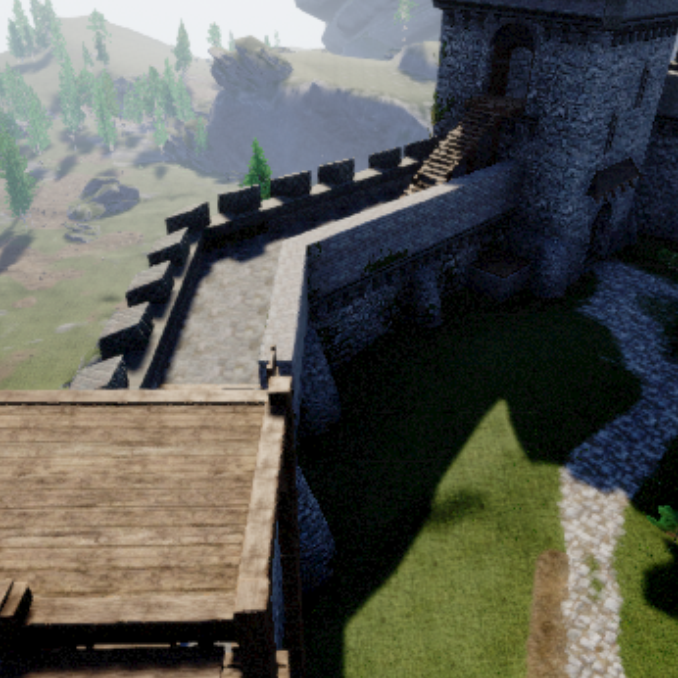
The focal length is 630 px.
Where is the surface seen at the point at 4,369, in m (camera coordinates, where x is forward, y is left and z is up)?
(66.26, 33.80, -3.22)

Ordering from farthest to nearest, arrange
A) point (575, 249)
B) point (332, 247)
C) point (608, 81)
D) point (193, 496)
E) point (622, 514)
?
point (575, 249), point (608, 81), point (332, 247), point (622, 514), point (193, 496)

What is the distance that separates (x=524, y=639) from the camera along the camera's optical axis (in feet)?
60.7

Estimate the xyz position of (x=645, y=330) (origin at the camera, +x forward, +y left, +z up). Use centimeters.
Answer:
(3250, -1644, 45)

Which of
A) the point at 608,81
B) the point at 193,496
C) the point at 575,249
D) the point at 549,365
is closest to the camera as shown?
the point at 193,496

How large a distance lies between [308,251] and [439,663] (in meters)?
15.5

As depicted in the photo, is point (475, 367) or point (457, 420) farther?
point (475, 367)

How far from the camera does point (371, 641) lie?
782 inches

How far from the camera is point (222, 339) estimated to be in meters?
21.1

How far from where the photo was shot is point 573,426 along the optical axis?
25771 mm

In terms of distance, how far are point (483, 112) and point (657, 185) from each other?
18.2m

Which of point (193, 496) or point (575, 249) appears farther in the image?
point (575, 249)

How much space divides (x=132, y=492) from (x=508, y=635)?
53.3ft

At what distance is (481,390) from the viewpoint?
93.2ft

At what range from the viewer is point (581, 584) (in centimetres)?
1934

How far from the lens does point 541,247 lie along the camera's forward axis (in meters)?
35.5

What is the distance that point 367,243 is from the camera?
1094 inches

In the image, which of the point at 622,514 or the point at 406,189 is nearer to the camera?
the point at 622,514

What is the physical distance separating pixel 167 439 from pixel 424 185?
88.9ft

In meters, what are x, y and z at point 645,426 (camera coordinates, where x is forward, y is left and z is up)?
(25.63, -13.04, -3.71)

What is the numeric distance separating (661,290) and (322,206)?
2109cm

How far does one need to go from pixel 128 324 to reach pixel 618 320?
85.3ft

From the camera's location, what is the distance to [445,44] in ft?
118
